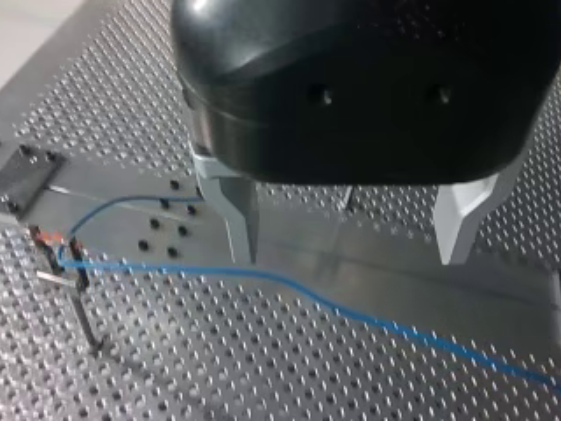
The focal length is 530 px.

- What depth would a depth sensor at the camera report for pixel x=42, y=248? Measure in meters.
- 0.367 m
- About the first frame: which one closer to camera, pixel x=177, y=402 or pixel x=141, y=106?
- pixel x=177, y=402
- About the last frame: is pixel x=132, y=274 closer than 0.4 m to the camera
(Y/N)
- N
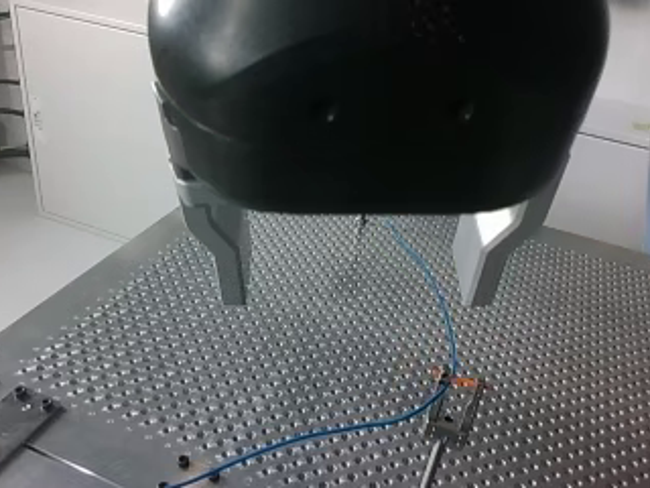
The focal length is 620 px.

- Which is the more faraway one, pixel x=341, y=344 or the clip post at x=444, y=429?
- pixel x=341, y=344
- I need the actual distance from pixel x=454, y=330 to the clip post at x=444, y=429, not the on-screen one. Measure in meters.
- 0.310 m
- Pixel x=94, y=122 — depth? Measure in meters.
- 1.850 m
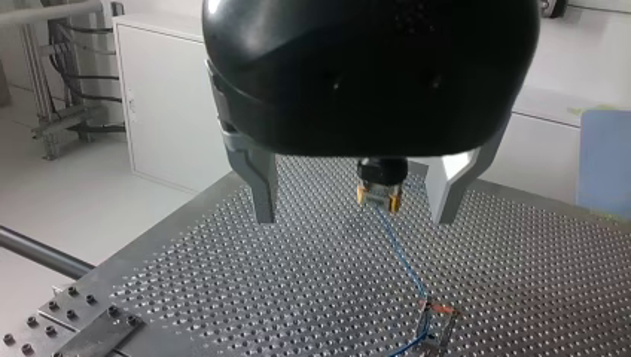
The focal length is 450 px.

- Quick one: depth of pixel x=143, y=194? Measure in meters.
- 2.024 m
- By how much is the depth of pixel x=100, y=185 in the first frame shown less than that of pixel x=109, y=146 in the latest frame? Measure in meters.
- 1.762 m
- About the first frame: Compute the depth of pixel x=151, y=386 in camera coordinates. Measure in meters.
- 0.465 m
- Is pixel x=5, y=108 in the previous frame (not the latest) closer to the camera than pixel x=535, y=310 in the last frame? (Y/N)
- N
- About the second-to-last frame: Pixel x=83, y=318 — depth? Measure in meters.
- 0.671 m
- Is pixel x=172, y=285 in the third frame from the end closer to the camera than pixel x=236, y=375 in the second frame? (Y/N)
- Y
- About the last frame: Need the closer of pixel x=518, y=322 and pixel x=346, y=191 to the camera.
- pixel x=518, y=322
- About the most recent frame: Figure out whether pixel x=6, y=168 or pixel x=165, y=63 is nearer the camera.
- pixel x=165, y=63
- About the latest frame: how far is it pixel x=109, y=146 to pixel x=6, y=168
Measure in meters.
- 0.464 m
